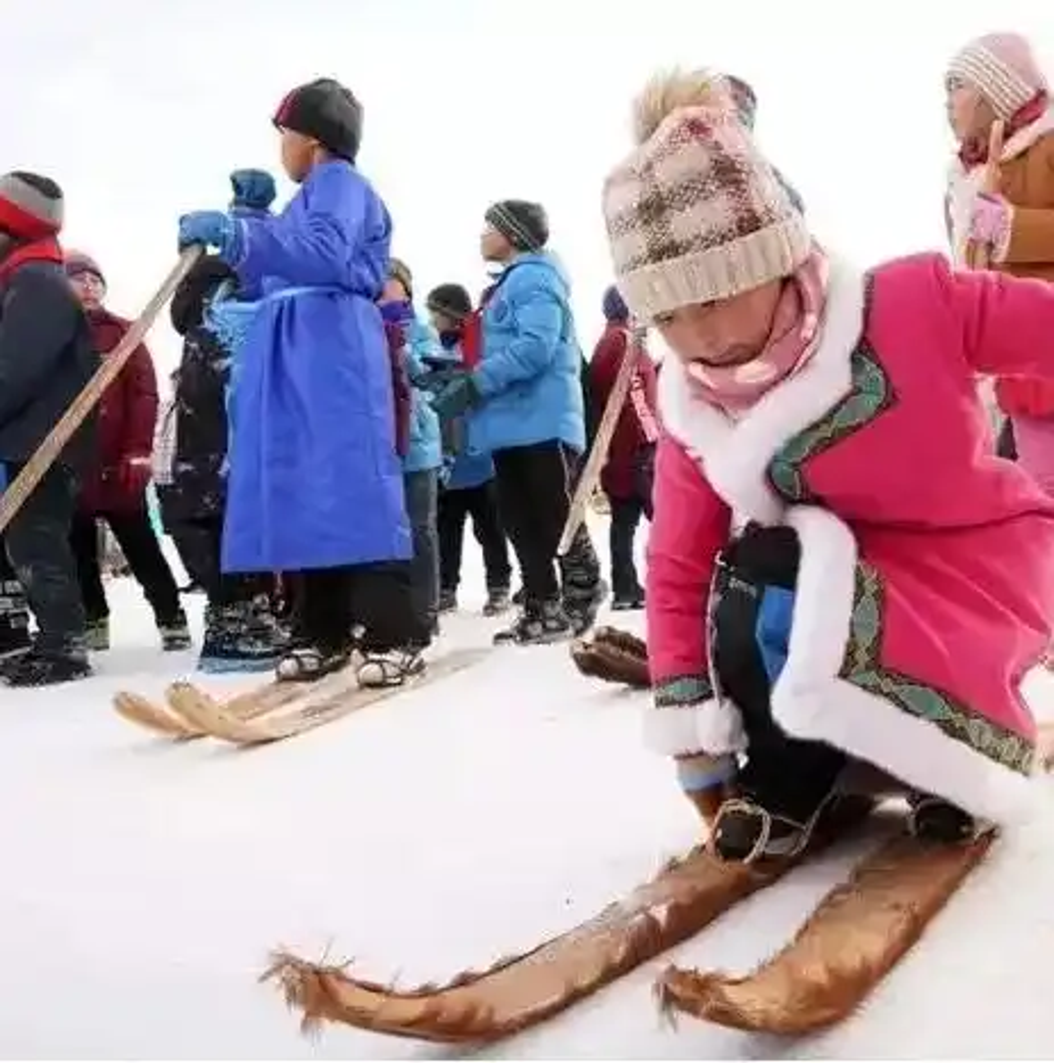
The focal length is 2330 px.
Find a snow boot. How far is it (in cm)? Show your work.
Pixel: (756, 831)
Edge pixels: (713, 829), (811, 836)
Size in pixels = sqrt((811 - 713)^2 + (836 - 829)^2) = 98 px
Actual size ≈ 12.8 cm
Distance = focal length * actual size / size in pixels = 2330 * 12.8 / 98 = 304.3 cm
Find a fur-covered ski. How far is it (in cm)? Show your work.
Pixel: (552, 959)
Edge pixels: (306, 1027), (866, 813)
Size in pixels = sqrt((866 - 306)^2 + (1027 - 813)^2) = 599 px
Actual size ≈ 68.0 cm
Distance = focal length * actual size / size in pixels = 2330 * 68.0 / 599 = 264.5 cm
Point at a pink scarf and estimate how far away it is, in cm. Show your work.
Pixel: (777, 347)
Edge pixels: (720, 406), (827, 265)
Size in pixels = sqrt((827 - 720)^2 + (406 - 265)^2) = 177 px
Actual size ≈ 22.8 cm
Distance = focal length * actual size / size in pixels = 2330 * 22.8 / 177 = 300.1 cm
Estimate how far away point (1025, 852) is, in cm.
306.6
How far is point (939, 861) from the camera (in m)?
2.96
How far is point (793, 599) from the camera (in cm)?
302.5
